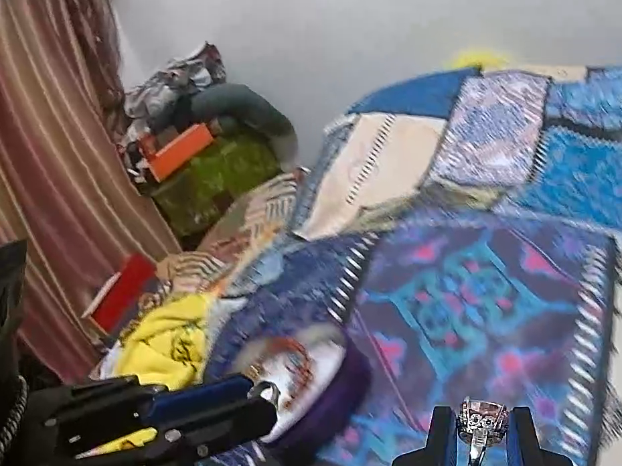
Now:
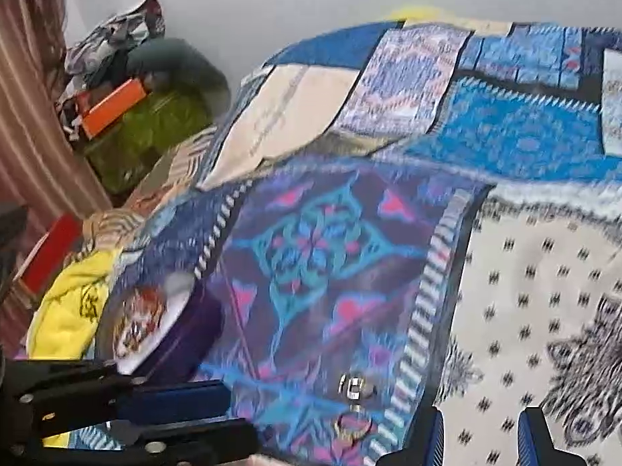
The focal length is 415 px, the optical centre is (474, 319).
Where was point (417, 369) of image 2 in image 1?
[583, 417]
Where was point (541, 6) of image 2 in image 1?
[596, 43]
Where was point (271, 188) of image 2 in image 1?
[402, 242]
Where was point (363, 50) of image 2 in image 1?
[446, 98]
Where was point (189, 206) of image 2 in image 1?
[304, 256]
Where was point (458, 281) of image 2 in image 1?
[611, 334]
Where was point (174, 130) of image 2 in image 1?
[245, 174]
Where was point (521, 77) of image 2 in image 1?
[606, 124]
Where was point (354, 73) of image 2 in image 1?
[441, 121]
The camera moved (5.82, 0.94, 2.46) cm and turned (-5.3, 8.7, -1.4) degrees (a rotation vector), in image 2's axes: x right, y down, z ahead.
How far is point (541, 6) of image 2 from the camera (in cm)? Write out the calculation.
Same point in image 1: (596, 43)
Lens distortion: too large to triangulate
Depth ≈ 105.0 cm
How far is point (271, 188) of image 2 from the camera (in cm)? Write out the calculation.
Same point in image 1: (402, 242)
Lens distortion: too large to triangulate
Depth ≈ 30.6 cm
